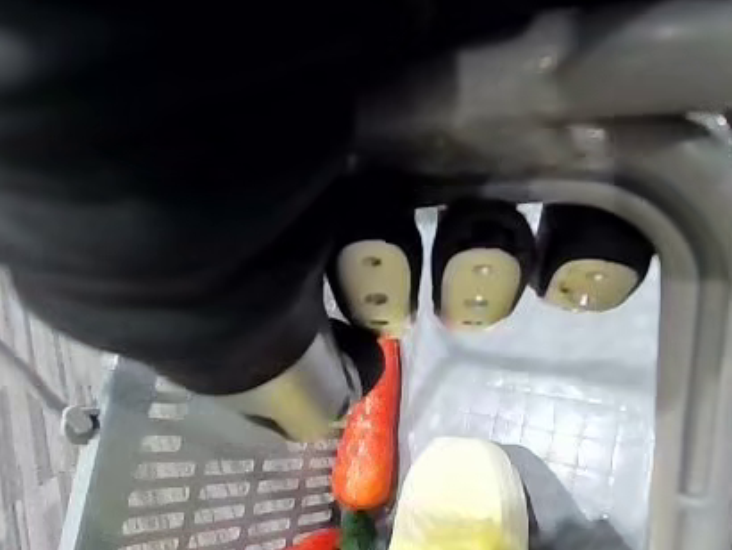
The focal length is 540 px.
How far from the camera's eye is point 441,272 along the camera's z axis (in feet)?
0.292

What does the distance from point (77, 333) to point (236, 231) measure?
2.7cm

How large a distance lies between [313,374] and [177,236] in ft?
0.127

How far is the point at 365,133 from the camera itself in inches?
2.74

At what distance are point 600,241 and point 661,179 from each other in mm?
16

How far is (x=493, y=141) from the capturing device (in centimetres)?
6.8

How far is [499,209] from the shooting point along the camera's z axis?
0.267 feet

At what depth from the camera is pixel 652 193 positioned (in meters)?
0.066

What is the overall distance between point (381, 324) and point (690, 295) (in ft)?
0.159

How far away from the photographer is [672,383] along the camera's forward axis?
79mm

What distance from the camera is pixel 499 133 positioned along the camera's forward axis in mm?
66

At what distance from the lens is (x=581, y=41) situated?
2.30 inches

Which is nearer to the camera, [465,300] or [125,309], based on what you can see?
[125,309]

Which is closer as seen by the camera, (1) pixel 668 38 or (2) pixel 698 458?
(1) pixel 668 38

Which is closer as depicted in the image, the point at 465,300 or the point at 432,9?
the point at 432,9

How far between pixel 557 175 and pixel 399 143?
0.067 ft

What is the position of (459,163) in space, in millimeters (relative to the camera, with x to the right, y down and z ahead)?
(12, -14, 73)

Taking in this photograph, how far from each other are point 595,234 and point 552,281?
12 mm

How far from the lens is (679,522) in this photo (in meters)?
0.091

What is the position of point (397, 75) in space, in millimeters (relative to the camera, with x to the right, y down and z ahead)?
(4, -22, 65)

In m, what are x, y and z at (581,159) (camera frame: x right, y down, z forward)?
(0.026, -0.014, 0.067)
